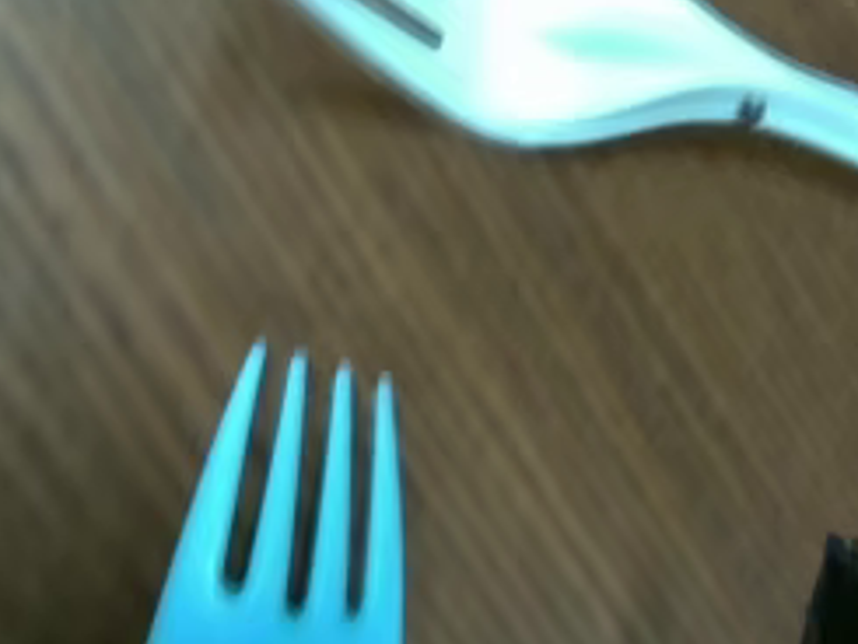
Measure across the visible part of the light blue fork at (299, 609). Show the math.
Physical span ~ 2.3 cm
Opposite edges: (171, 577), (402, 635)
Apparent span = sqrt((402 - 171)**2 + (635 - 577)**2) = 238 px
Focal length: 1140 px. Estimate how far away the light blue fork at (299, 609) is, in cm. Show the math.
Depth = focal length * physical span / apparent span = 1140 * 2.3 / 238 = 11.0 cm
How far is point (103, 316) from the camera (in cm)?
11.4
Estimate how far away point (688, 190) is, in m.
0.138
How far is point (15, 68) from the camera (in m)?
0.114
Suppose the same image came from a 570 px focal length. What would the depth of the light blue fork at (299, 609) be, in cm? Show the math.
Depth = focal length * physical span / apparent span = 570 * 2.3 / 238 = 5.5 cm
